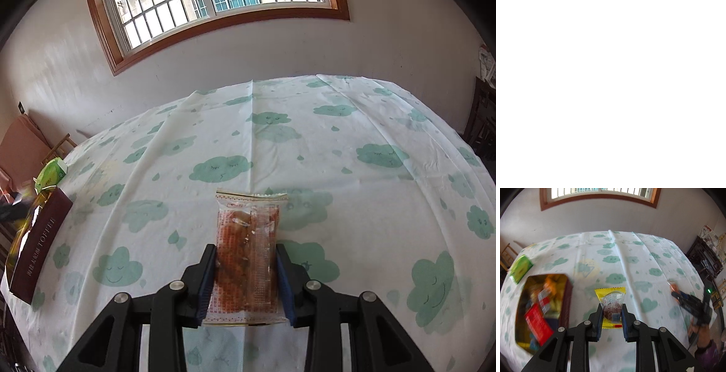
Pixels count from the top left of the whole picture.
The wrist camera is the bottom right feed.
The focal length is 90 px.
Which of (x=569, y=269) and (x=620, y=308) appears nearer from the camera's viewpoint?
(x=620, y=308)

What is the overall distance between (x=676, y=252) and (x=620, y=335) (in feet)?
2.03

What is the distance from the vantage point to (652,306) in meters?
0.24

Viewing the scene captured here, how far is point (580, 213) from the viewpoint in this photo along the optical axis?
74.7 cm

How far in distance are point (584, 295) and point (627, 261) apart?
202 mm

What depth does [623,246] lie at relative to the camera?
38.4 centimetres

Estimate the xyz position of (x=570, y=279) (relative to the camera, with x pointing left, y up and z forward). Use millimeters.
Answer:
(138, 15, 261)

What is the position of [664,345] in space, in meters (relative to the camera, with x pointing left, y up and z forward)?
(-0.038, -0.044, 0.042)

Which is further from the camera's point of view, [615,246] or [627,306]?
[615,246]

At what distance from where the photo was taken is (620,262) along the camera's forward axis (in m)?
0.32

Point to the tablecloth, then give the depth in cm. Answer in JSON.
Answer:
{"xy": [641, 258], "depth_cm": 35.3}

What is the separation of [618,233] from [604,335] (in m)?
0.52

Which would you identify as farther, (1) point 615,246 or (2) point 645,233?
(2) point 645,233

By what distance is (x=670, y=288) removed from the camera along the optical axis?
0.901 feet

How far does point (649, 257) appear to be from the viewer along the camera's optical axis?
366 millimetres

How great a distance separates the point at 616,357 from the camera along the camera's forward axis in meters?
0.16

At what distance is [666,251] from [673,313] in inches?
14.84
